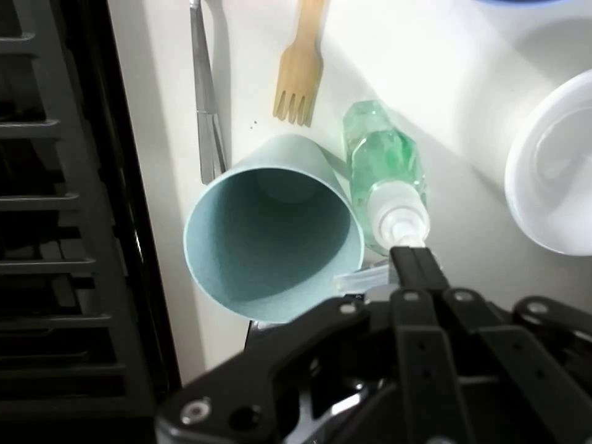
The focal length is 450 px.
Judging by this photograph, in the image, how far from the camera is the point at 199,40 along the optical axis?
30.3 cm

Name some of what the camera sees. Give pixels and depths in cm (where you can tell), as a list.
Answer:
- white worktop (420, 55): 30.4 cm
- transparent green soap bottle (386, 158)
- pale grey-green tumbler (272, 237): 31.0 cm
- white plastic nozzle (400, 215): 20.0 cm

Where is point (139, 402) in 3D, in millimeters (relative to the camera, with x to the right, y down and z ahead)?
(-137, 159, 409)

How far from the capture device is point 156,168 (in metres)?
0.35

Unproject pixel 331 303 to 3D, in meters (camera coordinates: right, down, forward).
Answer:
(0.010, 0.022, 0.121)

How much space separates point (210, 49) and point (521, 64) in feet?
0.70

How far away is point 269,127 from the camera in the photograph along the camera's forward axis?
0.33m

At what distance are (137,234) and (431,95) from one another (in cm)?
24.9

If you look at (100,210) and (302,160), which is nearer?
(302,160)

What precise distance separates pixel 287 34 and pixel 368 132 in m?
0.10

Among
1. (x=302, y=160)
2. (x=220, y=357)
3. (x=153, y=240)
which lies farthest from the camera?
(x=220, y=357)

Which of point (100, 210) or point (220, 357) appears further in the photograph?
point (220, 357)

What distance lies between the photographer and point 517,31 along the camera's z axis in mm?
293

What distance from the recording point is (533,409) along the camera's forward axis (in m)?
0.08

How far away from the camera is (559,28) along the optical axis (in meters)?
0.29

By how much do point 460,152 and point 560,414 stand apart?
0.28 meters

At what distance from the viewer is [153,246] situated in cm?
38.2

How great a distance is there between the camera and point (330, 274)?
25.6 cm
